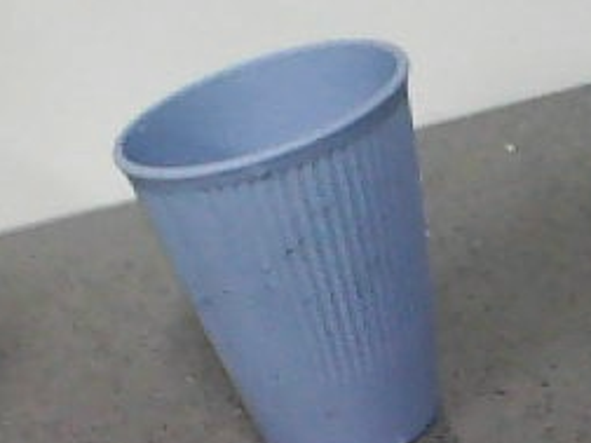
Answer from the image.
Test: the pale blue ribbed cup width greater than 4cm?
yes
